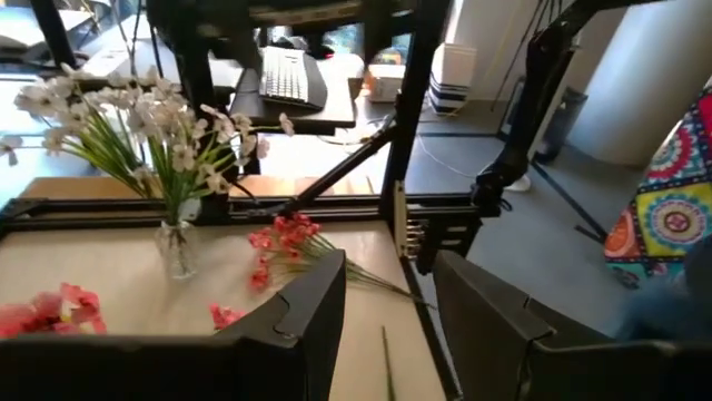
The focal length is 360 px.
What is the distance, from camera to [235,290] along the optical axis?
61.1 cm

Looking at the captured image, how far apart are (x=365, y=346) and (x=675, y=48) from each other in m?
2.958

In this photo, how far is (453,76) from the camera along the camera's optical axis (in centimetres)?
306.3

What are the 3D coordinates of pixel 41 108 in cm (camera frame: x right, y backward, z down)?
(-37.5, -42.1, -11.3)

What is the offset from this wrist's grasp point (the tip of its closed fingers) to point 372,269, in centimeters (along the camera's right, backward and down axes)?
(1.4, -57.5, 10.3)

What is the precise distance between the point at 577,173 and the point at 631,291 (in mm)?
1237

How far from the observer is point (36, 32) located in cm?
154.3

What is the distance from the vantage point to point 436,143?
113.06 inches

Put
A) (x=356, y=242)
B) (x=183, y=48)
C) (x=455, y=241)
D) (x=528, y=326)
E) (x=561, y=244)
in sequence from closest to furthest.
(x=528, y=326) < (x=183, y=48) < (x=356, y=242) < (x=455, y=241) < (x=561, y=244)

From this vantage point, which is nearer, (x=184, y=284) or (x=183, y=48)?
(x=183, y=48)

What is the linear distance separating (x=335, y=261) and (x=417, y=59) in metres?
0.545

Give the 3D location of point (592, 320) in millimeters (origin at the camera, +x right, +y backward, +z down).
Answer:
(1113, -1707, 553)

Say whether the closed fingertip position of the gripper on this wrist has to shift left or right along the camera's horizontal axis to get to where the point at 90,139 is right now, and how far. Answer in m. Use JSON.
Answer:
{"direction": "left", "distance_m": 0.346}

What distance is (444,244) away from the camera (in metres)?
0.873

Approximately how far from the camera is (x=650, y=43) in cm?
240.1

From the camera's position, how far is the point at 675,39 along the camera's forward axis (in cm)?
229.6

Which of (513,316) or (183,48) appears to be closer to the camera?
(513,316)

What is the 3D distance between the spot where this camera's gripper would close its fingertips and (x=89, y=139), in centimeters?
49.3

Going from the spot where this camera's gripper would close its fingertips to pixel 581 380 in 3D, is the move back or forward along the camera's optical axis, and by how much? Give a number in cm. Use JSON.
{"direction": "back", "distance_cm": 6.2}

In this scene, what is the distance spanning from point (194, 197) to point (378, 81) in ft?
9.523

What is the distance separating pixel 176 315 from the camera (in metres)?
0.558

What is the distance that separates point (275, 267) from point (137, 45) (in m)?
0.834

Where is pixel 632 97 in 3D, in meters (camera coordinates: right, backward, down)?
(1.969, -2.573, -0.770)

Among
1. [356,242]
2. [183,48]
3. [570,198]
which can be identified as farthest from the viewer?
[570,198]

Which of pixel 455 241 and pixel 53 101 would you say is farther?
pixel 455 241

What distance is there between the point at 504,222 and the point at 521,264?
1.195ft

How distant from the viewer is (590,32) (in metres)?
2.707
